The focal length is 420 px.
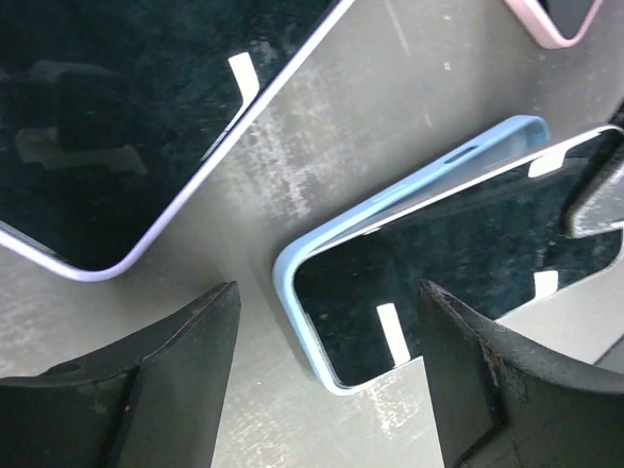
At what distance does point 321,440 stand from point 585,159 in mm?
168

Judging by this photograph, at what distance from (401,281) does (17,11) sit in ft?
0.47

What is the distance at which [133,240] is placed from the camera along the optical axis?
0.12m

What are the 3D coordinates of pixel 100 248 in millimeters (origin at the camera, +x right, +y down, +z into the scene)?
(-61, 4, 120)

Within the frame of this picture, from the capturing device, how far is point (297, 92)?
148 mm

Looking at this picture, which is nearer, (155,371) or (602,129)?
(155,371)

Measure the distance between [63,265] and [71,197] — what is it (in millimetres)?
19

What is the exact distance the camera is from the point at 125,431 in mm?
69

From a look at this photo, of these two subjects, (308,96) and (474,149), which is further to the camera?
(474,149)

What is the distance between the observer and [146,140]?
119 mm

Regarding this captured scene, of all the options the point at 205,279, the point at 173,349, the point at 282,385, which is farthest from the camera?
the point at 282,385

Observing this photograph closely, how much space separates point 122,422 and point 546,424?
66mm

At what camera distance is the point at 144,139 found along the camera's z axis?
118 millimetres

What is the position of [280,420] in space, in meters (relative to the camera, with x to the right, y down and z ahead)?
(-0.014, 0.081, 0.179)

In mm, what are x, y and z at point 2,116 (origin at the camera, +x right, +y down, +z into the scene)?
(-75, -29, 102)

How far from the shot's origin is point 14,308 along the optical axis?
0.12 meters

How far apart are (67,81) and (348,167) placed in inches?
3.82

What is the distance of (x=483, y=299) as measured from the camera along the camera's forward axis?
0.586ft

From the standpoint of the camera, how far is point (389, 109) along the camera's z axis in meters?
0.17

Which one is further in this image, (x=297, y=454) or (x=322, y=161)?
(x=297, y=454)

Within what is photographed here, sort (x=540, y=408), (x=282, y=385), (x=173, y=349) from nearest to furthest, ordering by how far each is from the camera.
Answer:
(x=540, y=408), (x=173, y=349), (x=282, y=385)

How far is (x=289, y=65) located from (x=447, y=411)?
113mm

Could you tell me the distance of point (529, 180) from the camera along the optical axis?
15.9 cm
